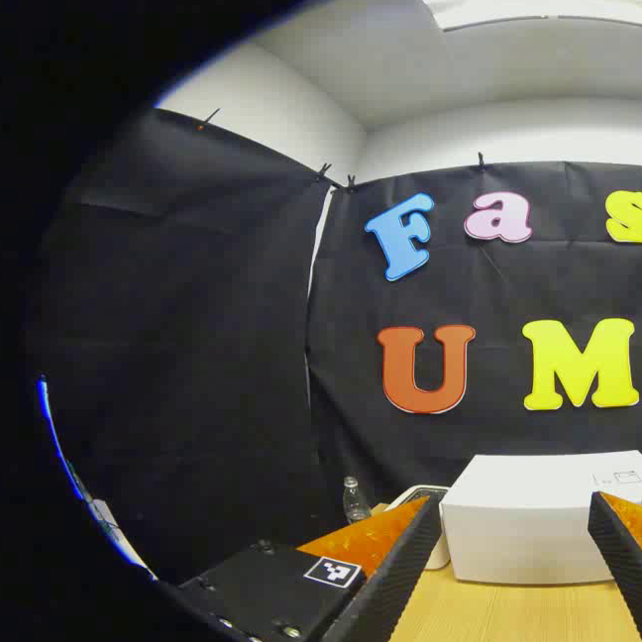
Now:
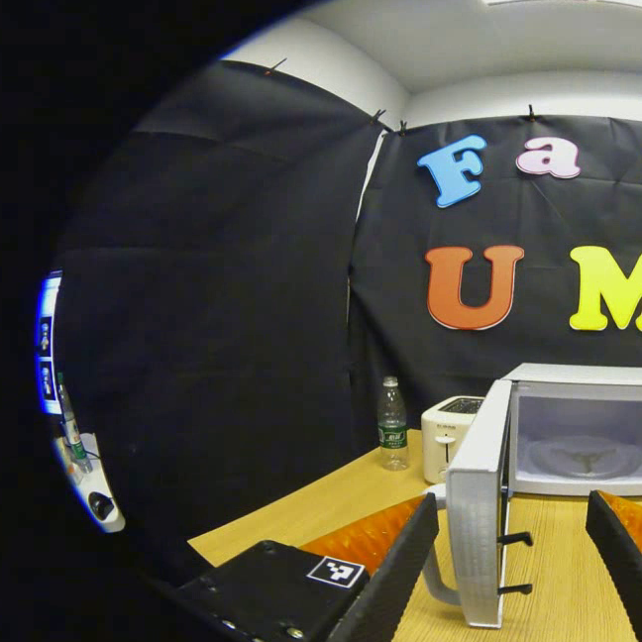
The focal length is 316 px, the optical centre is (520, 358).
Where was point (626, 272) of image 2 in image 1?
[581, 347]
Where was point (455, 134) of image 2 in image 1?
[402, 191]
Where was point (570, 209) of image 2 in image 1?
[521, 277]
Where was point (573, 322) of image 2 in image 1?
[527, 403]
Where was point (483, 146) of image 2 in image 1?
[431, 206]
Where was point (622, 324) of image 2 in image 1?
[578, 401]
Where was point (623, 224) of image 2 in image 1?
[578, 289]
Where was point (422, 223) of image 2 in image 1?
[373, 298]
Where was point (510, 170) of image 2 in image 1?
[459, 235]
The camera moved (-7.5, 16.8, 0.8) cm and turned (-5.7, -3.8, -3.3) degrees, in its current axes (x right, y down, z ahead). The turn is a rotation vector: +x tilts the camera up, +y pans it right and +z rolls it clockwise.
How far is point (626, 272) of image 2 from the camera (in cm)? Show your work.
Match in image 1: (581, 347)
Lens distortion: too large to triangulate
Estimated depth ≈ 87.4 cm
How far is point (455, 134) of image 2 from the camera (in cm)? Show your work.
Match in image 1: (402, 191)
Lens distortion: too large to triangulate
Estimated depth ≈ 90.3 cm
